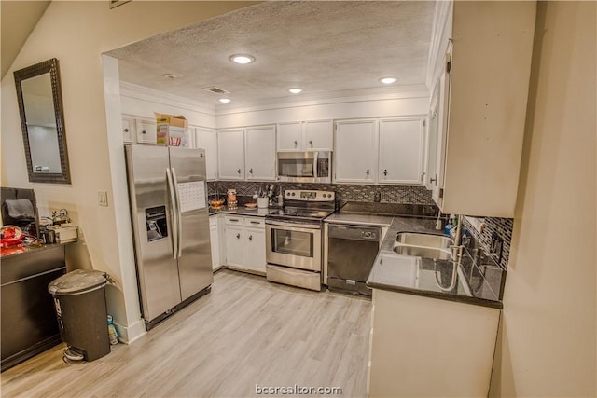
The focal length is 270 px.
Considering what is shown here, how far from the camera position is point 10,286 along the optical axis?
204 cm

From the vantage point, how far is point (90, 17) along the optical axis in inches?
81.2

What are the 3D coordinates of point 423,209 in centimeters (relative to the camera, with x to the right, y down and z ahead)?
(151, 12, 324)

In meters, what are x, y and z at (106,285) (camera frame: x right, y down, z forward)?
(-1.71, 0.78, 2.38)

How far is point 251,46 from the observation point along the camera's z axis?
77.0 inches

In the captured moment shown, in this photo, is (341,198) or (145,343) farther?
(341,198)

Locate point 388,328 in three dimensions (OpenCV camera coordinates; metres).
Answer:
(0.51, 0.73, 1.50)

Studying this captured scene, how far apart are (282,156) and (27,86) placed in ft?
8.66

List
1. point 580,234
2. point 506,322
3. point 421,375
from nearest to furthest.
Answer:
point 580,234 < point 506,322 < point 421,375

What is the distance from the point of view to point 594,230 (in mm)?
695

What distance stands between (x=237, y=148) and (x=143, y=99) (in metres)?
1.32

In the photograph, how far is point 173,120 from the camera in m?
2.63

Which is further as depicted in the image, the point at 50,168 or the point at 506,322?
the point at 50,168

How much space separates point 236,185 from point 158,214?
1.98m

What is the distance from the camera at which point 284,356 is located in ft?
7.09

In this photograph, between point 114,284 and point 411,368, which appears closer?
point 411,368

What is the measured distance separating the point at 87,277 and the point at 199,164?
1.39 metres

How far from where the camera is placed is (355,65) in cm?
240

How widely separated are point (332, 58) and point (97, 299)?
8.97 ft

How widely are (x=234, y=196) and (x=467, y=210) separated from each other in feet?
11.3

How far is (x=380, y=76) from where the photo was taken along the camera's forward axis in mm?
2717

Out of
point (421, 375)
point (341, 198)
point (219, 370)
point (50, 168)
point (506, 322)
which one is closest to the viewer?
point (506, 322)

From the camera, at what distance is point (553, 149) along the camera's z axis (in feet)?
3.03
